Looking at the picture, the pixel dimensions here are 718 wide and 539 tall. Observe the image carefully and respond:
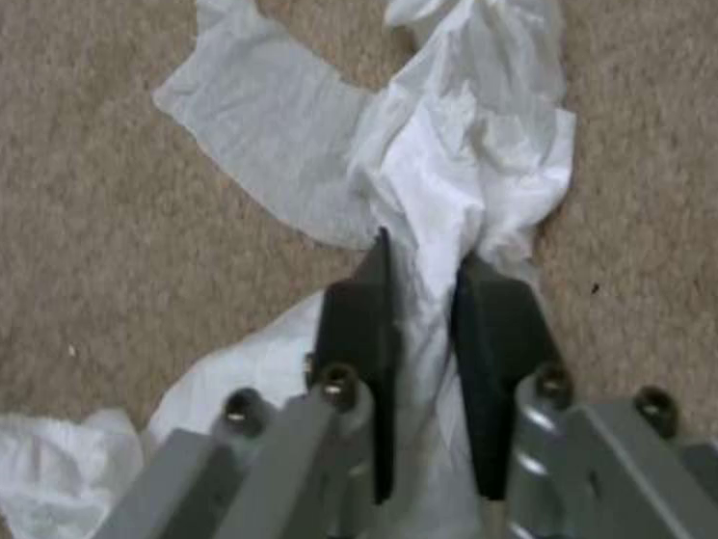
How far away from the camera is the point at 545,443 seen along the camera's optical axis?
80 mm

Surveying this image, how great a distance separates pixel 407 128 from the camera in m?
0.132

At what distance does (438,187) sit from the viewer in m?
0.123

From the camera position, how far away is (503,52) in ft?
0.428

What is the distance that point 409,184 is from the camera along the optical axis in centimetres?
12.7

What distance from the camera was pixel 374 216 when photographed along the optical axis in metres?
0.137

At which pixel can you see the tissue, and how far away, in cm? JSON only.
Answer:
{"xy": [459, 153], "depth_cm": 12.5}

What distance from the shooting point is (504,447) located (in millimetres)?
89

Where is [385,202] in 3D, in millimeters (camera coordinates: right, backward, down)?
(8, -132, -14)

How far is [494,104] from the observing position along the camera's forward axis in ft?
0.435
